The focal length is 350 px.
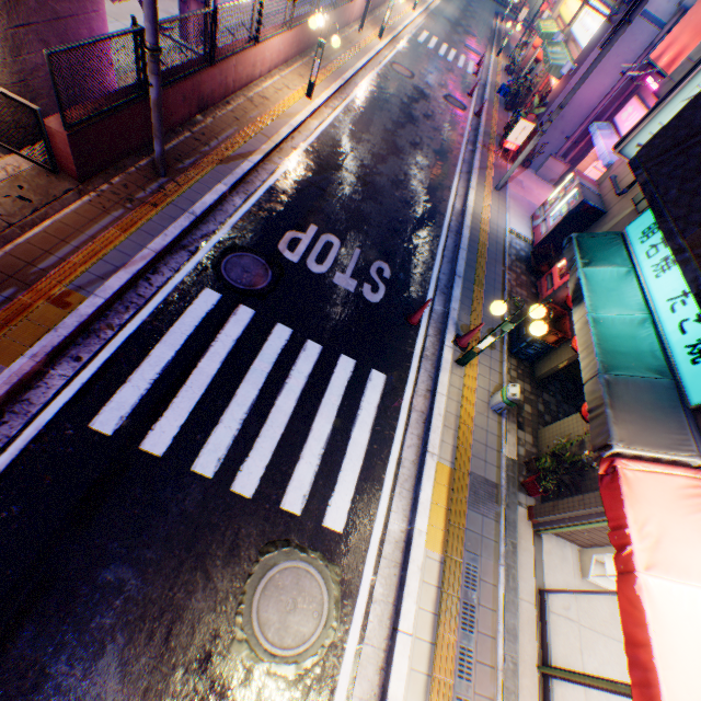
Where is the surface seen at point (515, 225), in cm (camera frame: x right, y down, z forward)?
(616, -469, 1310)

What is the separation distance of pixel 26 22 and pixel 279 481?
917 cm

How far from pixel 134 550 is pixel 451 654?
15.1 ft

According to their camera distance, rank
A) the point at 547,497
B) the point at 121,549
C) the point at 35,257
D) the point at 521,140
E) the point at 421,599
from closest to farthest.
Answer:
the point at 121,549
the point at 421,599
the point at 35,257
the point at 547,497
the point at 521,140

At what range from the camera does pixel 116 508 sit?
15.3ft

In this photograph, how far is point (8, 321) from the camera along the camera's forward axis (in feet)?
16.9

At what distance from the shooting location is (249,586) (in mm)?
4738

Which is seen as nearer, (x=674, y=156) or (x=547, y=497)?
(x=674, y=156)

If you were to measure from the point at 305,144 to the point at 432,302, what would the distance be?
664 centimetres

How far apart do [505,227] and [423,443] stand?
9531 mm

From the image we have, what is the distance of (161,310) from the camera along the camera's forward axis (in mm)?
6363

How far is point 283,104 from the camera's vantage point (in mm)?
11438

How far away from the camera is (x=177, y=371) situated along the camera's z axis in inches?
232

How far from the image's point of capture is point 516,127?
48.8 feet

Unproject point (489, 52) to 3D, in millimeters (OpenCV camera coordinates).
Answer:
(11353, -24456, 28719)

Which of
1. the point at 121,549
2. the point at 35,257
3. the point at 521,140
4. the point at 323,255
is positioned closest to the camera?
the point at 121,549

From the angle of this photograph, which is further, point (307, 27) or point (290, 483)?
point (307, 27)

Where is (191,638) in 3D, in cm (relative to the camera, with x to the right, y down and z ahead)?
(-194, 350, 427)

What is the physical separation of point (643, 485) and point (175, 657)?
589 centimetres

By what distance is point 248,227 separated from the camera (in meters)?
8.26

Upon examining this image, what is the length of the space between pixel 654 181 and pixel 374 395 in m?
5.78

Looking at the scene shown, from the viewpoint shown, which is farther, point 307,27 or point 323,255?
point 307,27

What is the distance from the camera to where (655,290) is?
18.9 ft
